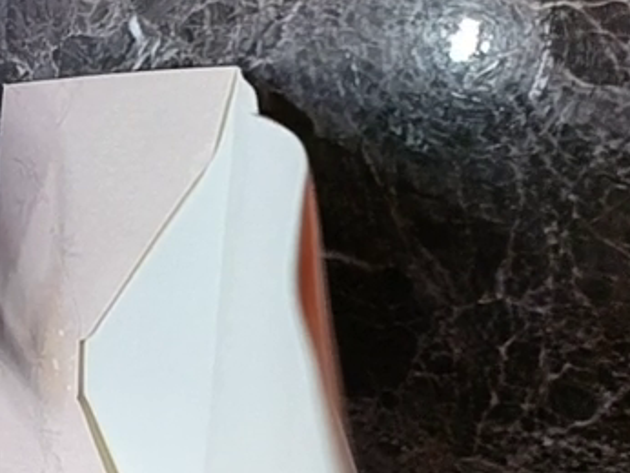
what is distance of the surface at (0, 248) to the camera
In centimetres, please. 19.2
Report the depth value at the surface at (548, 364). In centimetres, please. 9.1
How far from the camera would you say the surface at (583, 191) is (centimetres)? 8.8
